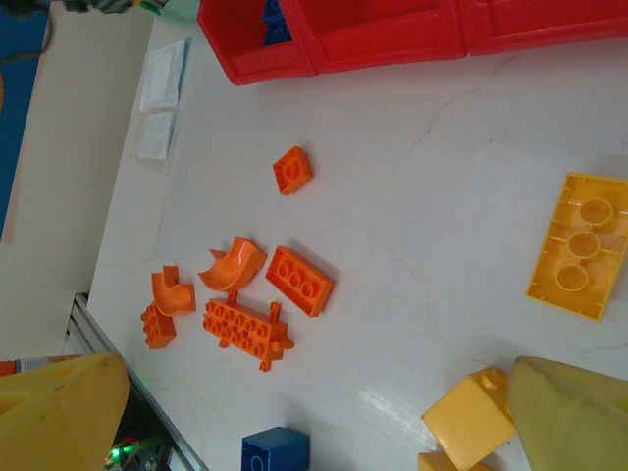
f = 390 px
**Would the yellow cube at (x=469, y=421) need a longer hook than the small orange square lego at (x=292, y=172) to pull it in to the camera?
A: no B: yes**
A

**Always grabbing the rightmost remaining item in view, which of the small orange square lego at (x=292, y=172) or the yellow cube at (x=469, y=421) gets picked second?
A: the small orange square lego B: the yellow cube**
A

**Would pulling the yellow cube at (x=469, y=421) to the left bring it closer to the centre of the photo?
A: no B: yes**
B

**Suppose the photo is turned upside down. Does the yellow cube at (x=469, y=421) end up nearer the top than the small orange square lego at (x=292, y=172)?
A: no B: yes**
B

